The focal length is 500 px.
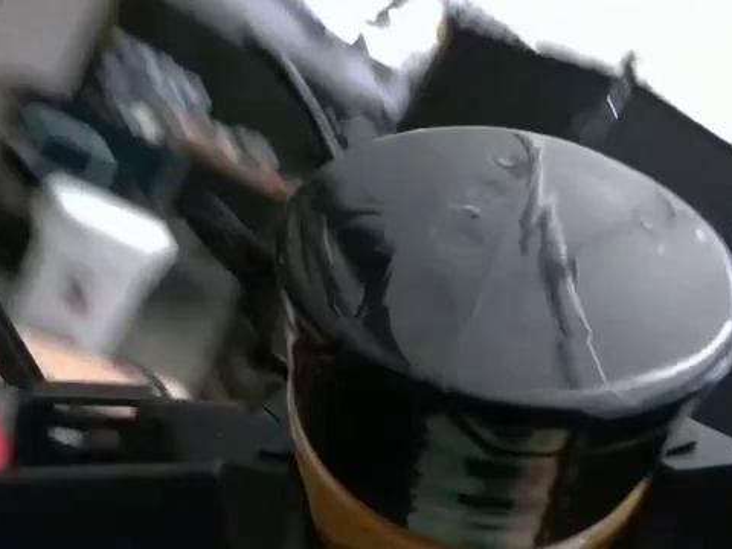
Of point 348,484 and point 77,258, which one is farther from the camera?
point 77,258

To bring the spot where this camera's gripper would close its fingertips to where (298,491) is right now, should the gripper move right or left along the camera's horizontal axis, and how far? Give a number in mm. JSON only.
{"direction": "left", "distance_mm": 24}

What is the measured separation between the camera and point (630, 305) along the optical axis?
5.6cm

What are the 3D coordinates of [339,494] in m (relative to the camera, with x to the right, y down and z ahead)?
(-0.003, 0.028, 0.063)

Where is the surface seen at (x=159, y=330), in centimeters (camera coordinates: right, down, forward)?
(-94.1, 25.5, 229.7)

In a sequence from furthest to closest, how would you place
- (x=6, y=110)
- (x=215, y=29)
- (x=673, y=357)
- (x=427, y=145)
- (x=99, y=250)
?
1. (x=215, y=29)
2. (x=6, y=110)
3. (x=99, y=250)
4. (x=427, y=145)
5. (x=673, y=357)

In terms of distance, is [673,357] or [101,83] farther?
[101,83]

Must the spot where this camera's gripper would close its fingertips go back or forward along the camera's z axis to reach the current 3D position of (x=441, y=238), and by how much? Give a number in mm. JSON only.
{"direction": "back", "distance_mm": 47}

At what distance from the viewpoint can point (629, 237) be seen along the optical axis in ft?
0.207

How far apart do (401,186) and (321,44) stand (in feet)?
9.716

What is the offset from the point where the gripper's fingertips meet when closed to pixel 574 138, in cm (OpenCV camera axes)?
(48.9, -34.9, 106.3)

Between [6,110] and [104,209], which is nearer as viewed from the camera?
[104,209]

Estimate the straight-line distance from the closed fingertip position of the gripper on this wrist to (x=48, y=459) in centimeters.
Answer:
11.8

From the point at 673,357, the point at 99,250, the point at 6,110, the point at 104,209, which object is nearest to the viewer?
the point at 673,357

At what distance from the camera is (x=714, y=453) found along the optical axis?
0.191 ft

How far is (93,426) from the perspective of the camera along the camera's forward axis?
0.143m

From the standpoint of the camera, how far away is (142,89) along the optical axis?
7.878 feet

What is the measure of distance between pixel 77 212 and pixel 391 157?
6.667 feet

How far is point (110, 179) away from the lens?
2.233m

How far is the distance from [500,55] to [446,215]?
1.390m

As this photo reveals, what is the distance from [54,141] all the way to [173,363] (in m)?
1.101

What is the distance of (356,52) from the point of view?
2728 millimetres

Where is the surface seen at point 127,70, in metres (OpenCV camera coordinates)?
(-1.129, -0.966, 2.386)

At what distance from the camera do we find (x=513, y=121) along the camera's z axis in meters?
1.258

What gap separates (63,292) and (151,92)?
3.617ft

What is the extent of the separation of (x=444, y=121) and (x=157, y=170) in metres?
1.524

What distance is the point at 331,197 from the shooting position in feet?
0.217
